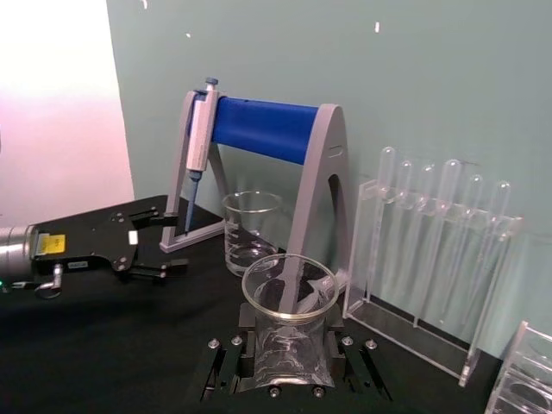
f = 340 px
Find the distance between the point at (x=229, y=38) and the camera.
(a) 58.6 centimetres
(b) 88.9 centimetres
a
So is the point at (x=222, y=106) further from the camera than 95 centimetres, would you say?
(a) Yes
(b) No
b
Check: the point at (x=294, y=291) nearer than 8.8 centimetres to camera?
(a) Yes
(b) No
b
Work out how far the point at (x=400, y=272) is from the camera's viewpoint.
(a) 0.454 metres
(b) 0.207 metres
a
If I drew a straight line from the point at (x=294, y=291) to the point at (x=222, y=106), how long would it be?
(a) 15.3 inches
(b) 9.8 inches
a
